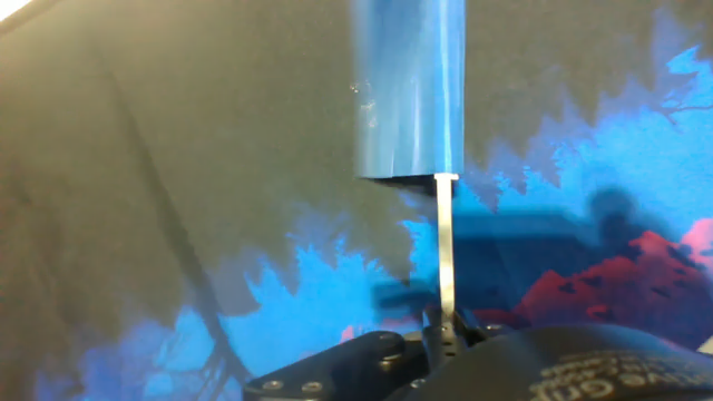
need distance the point at (400,271) to the point at (245,177)
[centimeters] Digits only.
14.0

need distance the point at (693,61) to the point at (264,155)
[centimeters] Digits only.
31.7

need distance the point at (645,295) to the point at (298,38)
[centimeters] Digits only.
32.2

For this image, determine the depth of the point at (645,295). [centimeters] Digits only.
37.7

Depth estimate for the point at (245,177), please. [centimeters] Digits only.
38.9

distance from camera to the point at (400,271) in centimeters? Digits only.
38.8

The point at (298,38) — depth in centimeters? Digits only.
37.4

